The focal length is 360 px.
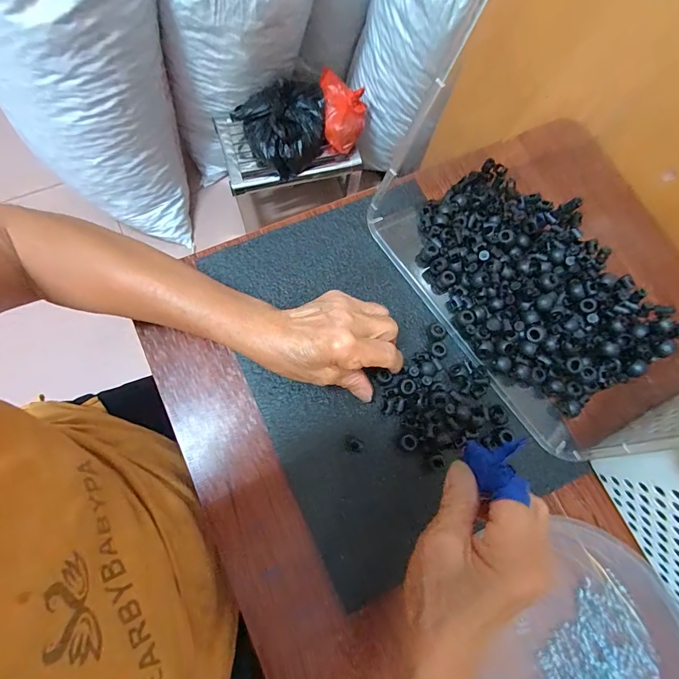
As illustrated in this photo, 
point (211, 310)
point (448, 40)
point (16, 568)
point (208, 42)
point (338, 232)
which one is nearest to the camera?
point (16, 568)

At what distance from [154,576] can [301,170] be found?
29.20 inches

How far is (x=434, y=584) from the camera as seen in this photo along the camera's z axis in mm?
200

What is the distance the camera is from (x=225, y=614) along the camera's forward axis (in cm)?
33.3

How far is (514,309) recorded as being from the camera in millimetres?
346

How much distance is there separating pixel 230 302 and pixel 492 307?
244 mm

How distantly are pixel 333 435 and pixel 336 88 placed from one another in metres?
0.75

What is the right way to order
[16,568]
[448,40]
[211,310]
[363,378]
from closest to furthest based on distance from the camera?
[16,568] < [211,310] < [363,378] < [448,40]

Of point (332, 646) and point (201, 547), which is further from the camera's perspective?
point (201, 547)

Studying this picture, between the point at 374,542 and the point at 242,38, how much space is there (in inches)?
32.41

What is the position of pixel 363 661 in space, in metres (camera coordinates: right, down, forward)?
(0.019, 0.254, 0.287)

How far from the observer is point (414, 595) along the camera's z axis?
0.676ft

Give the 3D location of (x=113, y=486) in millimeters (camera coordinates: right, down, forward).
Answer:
(-172, 112, 278)

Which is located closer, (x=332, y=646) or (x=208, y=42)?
(x=332, y=646)

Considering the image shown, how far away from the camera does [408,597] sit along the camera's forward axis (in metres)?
0.21

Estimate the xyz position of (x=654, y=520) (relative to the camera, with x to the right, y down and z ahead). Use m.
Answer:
(0.251, 0.144, 0.289)

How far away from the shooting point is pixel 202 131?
87.0 cm

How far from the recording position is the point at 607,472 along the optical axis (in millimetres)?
319

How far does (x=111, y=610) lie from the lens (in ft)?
0.73

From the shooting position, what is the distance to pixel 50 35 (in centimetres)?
54.5

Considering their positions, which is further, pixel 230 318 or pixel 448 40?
pixel 448 40

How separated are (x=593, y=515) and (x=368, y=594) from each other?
0.22 metres

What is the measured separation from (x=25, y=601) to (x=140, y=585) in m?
0.08
